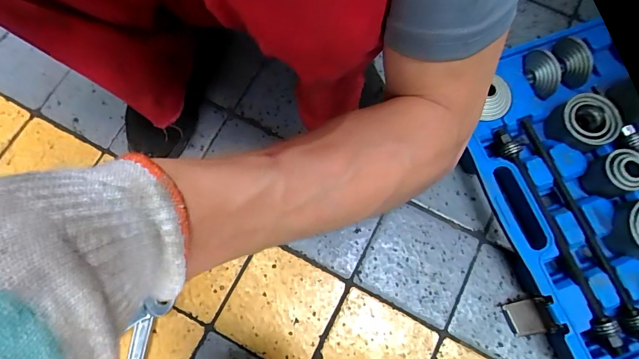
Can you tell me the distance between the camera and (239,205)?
7.19 inches

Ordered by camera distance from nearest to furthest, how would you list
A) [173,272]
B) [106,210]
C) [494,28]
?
[106,210], [173,272], [494,28]

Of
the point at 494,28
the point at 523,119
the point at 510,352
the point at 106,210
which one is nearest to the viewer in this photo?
the point at 106,210

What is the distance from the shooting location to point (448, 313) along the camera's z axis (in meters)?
0.54

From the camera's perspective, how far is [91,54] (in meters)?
0.34

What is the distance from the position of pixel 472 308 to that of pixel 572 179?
0.25m

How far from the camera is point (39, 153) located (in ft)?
2.03

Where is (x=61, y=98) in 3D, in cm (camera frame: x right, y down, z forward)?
(-45.5, -14.3, 64.3)

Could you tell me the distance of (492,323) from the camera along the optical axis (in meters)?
0.54

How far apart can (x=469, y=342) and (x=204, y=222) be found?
500 millimetres

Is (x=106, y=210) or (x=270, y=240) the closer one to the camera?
(x=106, y=210)

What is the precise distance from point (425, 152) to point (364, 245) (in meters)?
0.35

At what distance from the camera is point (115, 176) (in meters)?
0.16

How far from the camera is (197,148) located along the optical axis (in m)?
0.61

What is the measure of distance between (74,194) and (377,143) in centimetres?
16.3

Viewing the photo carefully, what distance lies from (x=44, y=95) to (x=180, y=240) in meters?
0.66

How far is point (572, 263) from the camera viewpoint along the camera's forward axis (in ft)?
1.70

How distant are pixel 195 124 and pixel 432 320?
0.50m

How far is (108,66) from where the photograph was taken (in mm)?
368

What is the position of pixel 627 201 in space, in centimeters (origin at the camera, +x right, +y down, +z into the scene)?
(46.8, 3.4, 55.4)

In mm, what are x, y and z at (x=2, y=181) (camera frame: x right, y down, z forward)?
(-113, 1, 130)

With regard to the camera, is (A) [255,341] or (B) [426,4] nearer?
(B) [426,4]

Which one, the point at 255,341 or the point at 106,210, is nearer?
the point at 106,210
